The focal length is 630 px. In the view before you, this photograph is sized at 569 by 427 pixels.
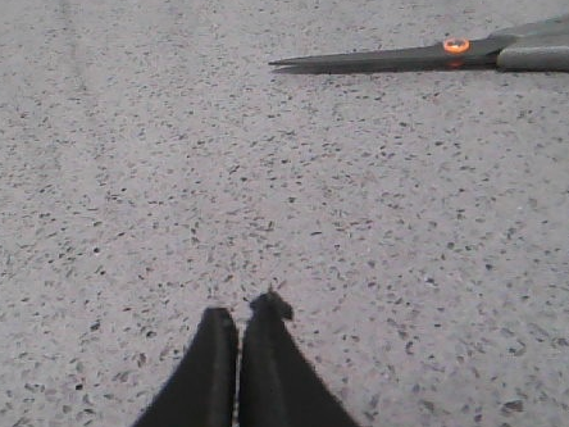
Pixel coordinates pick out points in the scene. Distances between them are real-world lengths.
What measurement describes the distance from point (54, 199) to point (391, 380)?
13.9cm

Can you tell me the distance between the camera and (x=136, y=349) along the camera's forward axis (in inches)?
6.75

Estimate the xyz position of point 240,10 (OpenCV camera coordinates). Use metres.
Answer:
(-0.025, -0.115, 0.351)

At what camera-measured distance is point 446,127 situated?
0.239 m

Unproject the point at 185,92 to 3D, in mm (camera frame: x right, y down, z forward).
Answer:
(-45, -55, 282)

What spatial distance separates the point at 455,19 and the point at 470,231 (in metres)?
0.157

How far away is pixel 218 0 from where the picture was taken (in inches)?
14.47

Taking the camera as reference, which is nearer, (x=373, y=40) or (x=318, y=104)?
(x=318, y=104)

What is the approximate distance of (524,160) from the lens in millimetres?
218

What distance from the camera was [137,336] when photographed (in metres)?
0.175

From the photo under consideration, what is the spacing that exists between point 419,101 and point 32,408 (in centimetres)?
17.8

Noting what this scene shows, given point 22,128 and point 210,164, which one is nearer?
point 210,164

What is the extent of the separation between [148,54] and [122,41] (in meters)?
0.028

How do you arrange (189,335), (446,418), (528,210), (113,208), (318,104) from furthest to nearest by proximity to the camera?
1. (318,104)
2. (113,208)
3. (528,210)
4. (189,335)
5. (446,418)

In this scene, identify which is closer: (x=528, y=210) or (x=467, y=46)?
(x=528, y=210)

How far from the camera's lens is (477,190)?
20.9cm

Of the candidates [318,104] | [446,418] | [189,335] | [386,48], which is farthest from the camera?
[386,48]

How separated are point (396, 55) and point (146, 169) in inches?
4.75

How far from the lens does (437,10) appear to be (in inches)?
12.68

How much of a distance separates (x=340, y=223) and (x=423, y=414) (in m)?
0.069

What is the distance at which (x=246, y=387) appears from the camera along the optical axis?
0.098 metres

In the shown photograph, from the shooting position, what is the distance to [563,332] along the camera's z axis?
16.4 centimetres

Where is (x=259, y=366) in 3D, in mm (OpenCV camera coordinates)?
(-4, 22, 92)
